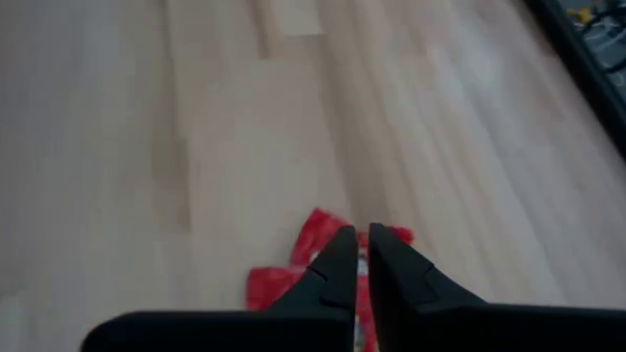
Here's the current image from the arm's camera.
[request] What is the depth value of the surface at <419, 223>?
1: 0.249 meters 2: 0.381 meters
[reply] 1
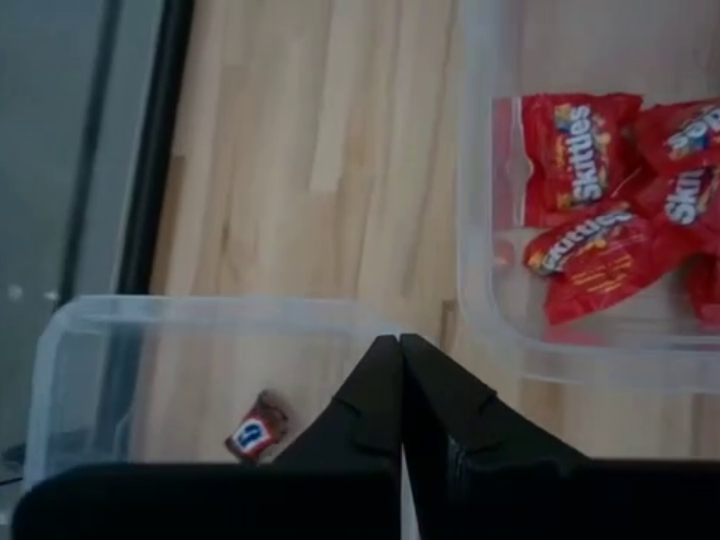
[request] What is the depth value of the surface at <120, 228>?
1: 0.390 meters 2: 0.272 meters
[reply] 1
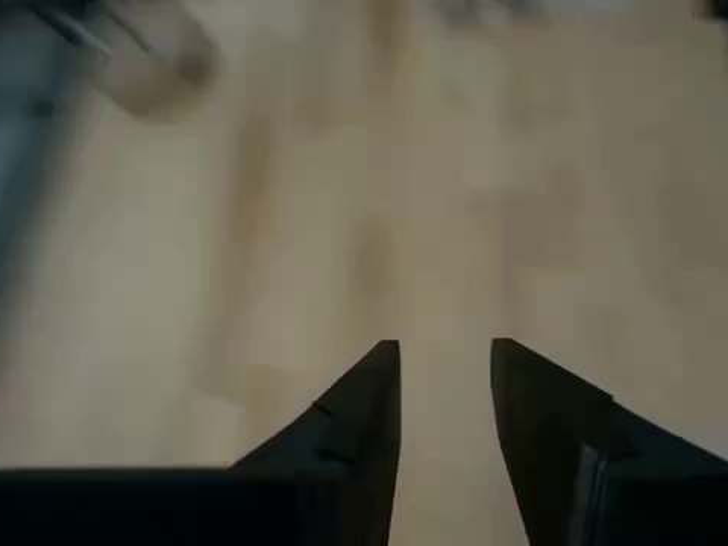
[request] What is the depth value of the surface at <61, 210>?
1: 0.545 meters 2: 2.068 meters 3: 1.061 meters 4: 0.280 meters
[reply] 1
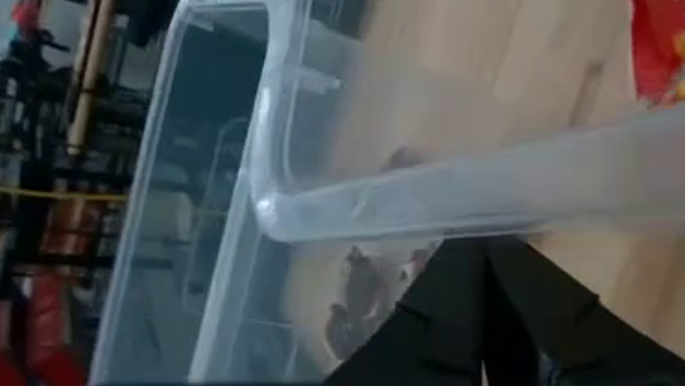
[request] What is the depth value of the surface at <122, 132>?
1: 4.528 meters 2: 1.089 meters 3: 2.816 meters 4: 1.751 meters
[reply] 3
